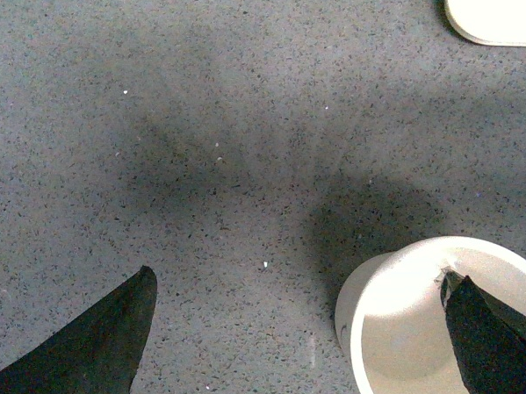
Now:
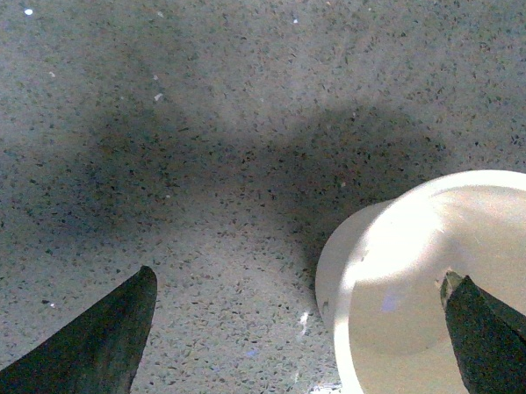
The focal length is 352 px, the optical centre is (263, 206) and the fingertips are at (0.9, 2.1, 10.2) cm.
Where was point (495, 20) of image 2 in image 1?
[482, 115]
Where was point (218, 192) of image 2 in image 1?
[260, 236]
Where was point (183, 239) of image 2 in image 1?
[231, 272]
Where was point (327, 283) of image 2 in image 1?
[345, 310]
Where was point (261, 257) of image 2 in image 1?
[292, 290]
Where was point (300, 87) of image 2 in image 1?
[328, 158]
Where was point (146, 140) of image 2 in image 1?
[206, 193]
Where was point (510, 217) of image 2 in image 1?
[490, 274]
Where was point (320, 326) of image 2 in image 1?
[338, 351]
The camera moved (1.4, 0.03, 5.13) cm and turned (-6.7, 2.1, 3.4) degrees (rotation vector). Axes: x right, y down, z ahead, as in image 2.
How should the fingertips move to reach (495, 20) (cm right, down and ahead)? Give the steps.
Same point in image 1: (482, 115)
Lens distortion: small
With the camera's turn undone = (482, 115) rotated by (6.7, -2.1, -3.4) degrees = (466, 59)
Parallax in y = 59 - 20 = 39 px
Pixels from centre = 59 - 206 = -147 px
Depth = (focal length · move down - pixels from centre · move ahead) / parallax = (352 · 0.03 - (-147) · 5.13) / 39 = (10.56 - (-754.11)) / 39 = 764.67 / 39 = 19.6 cm
Right of the camera ≈ 13.1 cm
Down from the camera ≈ -10.5 cm
From the fingertips = (right, down, depth) - fingertips = (13.1, -10.5, 19.6) - (0.9, 2.1, 10.2) = (12.2, -12.6, 9.4) cm
Would closing now pinch that exact spot? no
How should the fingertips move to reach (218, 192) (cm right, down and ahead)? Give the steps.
Same point in image 1: (260, 236)
Lens distortion: small
With the camera's turn undone = (260, 236) rotated by (6.7, -2.1, -3.4) degrees = (248, 195)
Parallax in x = 248 - 218 = 30 px
Pixels from centre = 248 - 263 = -15 px
Depth = (focal length · move right - pixels from centre · move ahead) / parallax = (352 · 1.4 - (-15) · 5.13) / 30 = (492.8 - (-76.95)) / 30 = 569.75 / 30 = 19.0 cm
Right of the camera = (x - centre x) · depth / focal length = (218 - 263) · 19.0 / 352 = -2.4 cm
Down from the camera = (y - centre y) · depth / focal length = (192 - 206) · 19.0 / 352 = -0.8 cm
From the fingertips = (right, down, depth) - fingertips = (-2.4, -0.8, 19.0) - (0.9, 2.1, 10.2) = (-3.3, -2.9, 8.8) cm
Would closing now pinch that exact spot? no
